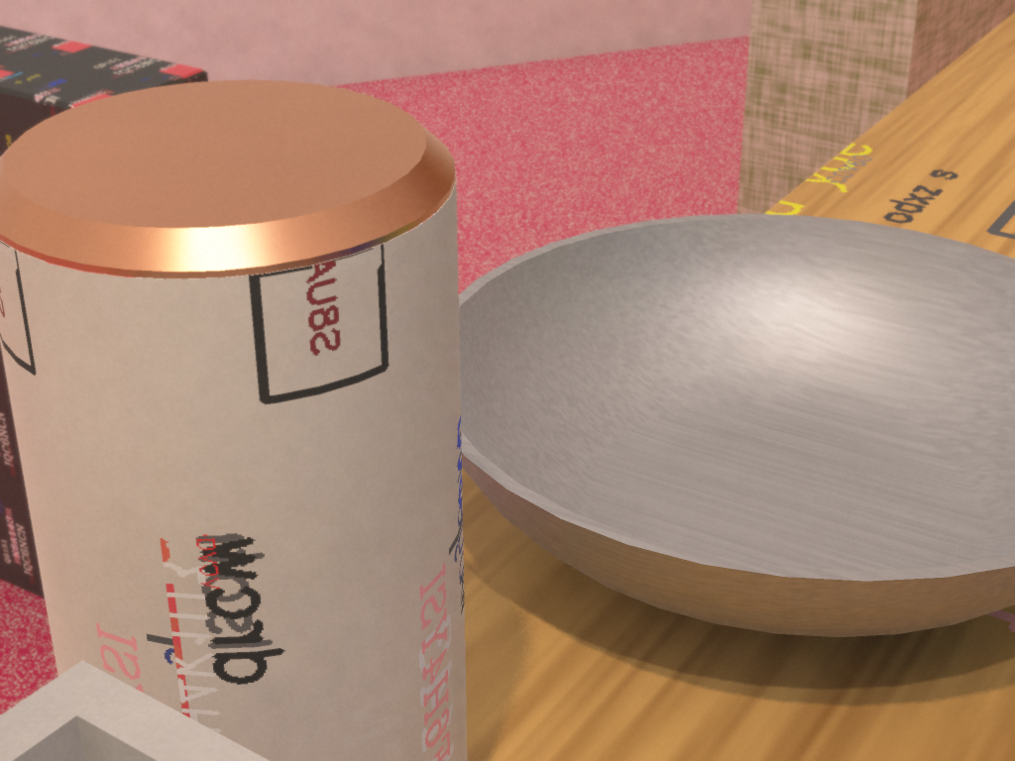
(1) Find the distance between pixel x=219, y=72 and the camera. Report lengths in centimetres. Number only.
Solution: 316.3
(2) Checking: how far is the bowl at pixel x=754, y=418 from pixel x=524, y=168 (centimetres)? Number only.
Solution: 249.0
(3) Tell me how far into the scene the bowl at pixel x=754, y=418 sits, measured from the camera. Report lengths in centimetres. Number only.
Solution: 39.2
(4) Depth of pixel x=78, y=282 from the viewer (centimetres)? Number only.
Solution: 20.0
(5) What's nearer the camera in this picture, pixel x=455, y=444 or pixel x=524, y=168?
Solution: pixel x=455, y=444
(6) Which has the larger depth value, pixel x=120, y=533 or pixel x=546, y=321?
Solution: pixel x=546, y=321
